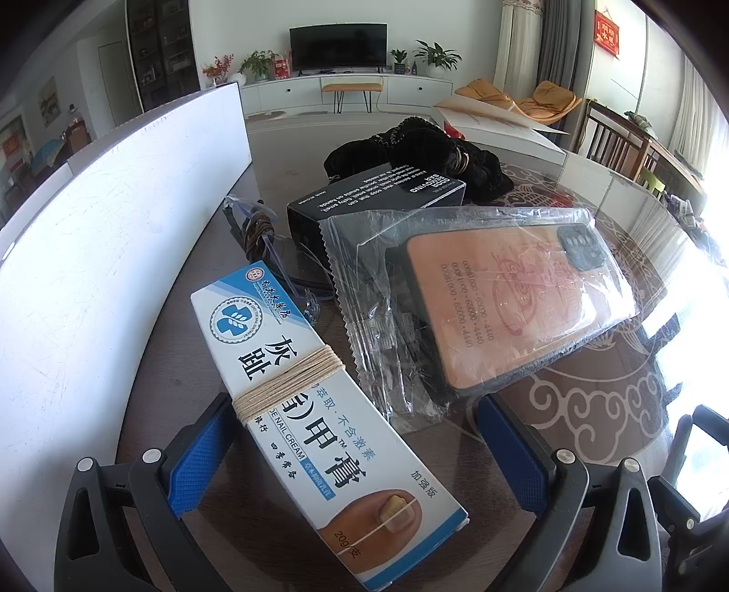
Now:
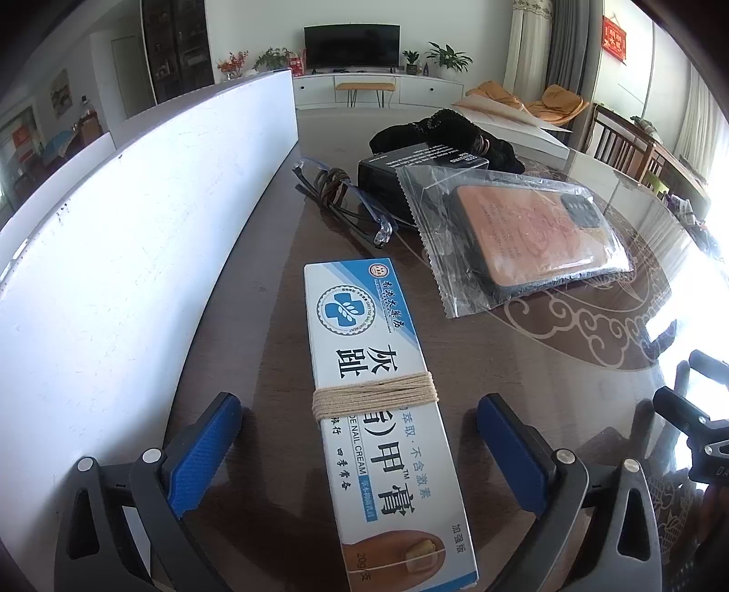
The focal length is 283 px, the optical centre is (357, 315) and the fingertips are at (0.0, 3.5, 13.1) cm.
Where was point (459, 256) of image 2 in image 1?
[401, 348]
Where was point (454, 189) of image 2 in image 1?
[404, 243]
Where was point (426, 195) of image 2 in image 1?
[360, 257]
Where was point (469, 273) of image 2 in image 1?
[413, 375]
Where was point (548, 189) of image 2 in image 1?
[541, 222]
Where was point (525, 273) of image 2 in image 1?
[495, 366]
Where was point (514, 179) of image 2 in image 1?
[494, 214]
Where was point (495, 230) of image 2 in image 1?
[458, 304]
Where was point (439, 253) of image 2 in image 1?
[372, 350]
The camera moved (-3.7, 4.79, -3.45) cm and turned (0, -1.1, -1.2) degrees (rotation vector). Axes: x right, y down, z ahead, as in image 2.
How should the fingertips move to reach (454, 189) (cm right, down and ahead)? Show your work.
In image 1: (404, 243)
Lens distortion: too large to triangulate
Estimated depth ≈ 15.6 cm
Right of the camera ≈ 6.1 cm
Down from the camera ≈ -7.9 cm
From the fingertips = (right, down, depth) − fingertips = (6.1, -7.9, 15.6) − (0.0, 3.5, 13.1) = (6.1, -11.4, 2.5) cm
Would closing now pinch that exact spot? no
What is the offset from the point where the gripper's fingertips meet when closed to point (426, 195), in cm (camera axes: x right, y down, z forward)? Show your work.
In image 1: (360, 257)
Lens distortion: too large to triangulate
Estimated depth ≈ 15.3 cm
Right of the camera ≈ 4.1 cm
Down from the camera ≈ -7.2 cm
From the fingertips = (right, down, depth) − fingertips = (4.1, -7.2, 15.3) − (0.0, 3.5, 13.1) = (4.1, -10.7, 2.2) cm
Would closing now pinch that exact spot? no
